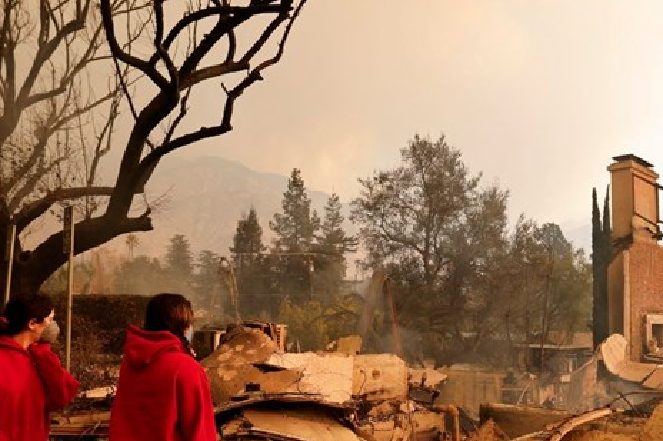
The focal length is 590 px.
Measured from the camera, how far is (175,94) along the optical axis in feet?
41.9

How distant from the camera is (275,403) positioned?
7.83m

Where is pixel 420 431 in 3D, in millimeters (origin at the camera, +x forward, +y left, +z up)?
(10568, -1717, -4009)

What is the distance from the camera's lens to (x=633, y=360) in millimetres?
15622

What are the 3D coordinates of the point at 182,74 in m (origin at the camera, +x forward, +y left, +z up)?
(12.96, 3.03, 2.95)

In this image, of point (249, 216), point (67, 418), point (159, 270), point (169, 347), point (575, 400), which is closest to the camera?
point (169, 347)

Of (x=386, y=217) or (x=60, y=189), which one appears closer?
(x=60, y=189)

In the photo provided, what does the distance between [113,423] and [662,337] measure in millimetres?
19078

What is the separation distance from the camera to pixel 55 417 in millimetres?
8010

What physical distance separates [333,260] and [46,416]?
43.3 m

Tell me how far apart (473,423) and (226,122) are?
8502 mm

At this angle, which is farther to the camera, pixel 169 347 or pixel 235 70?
pixel 235 70

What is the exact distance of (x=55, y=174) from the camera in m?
18.3

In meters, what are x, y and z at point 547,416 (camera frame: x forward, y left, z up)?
(8.65, -3.41, -3.08)

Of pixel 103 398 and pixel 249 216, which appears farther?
pixel 249 216

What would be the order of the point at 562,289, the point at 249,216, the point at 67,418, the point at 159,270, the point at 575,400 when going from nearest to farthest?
the point at 67,418, the point at 575,400, the point at 562,289, the point at 249,216, the point at 159,270

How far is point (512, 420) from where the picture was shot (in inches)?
360

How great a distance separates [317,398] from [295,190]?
50907 mm

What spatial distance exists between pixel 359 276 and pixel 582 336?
15.2m

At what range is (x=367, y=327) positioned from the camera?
25671mm

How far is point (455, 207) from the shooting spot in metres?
32.0

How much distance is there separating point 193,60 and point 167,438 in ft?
36.1

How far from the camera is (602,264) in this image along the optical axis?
23.8 meters
